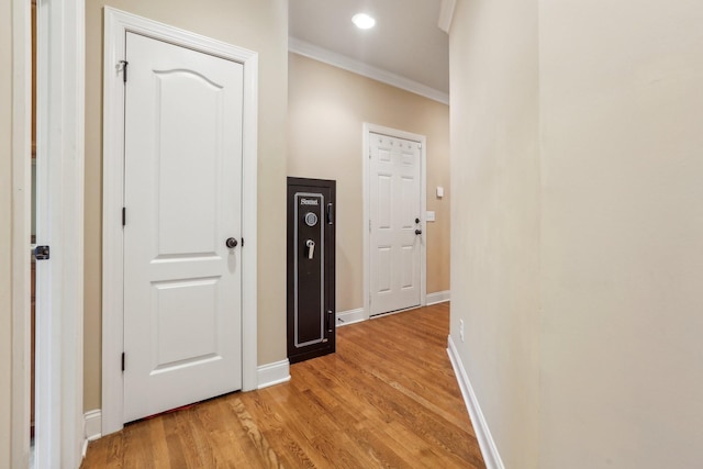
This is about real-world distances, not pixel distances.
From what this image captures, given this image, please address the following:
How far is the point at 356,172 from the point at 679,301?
2946 mm

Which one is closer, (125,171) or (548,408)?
(548,408)

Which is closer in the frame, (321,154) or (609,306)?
(609,306)

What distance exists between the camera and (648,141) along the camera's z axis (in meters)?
0.51

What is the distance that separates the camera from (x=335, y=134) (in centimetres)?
313

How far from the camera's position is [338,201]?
10.4 feet

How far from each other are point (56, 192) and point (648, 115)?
1.82m

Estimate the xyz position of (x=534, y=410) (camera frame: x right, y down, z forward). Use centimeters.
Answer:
(51, 49, 86)

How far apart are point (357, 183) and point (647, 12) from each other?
2.81 m

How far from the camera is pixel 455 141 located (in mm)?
2301

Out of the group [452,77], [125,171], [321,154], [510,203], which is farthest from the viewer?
[321,154]

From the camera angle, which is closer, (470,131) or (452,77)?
(470,131)

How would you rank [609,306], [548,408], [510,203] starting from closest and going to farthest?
[609,306] < [548,408] < [510,203]

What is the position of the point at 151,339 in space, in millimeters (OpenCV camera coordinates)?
(-1080, 568, 1653)

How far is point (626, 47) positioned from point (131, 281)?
2.04 meters

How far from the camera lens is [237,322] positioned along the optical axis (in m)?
1.90

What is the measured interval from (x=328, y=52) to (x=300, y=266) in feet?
7.05

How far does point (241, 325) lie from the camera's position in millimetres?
1912

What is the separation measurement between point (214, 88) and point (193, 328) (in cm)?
142

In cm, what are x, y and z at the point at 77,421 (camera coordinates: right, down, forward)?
(-117, 80, 131)

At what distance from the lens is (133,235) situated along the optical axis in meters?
1.61

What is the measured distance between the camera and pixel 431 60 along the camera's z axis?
3.21m

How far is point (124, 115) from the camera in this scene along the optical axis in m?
1.59
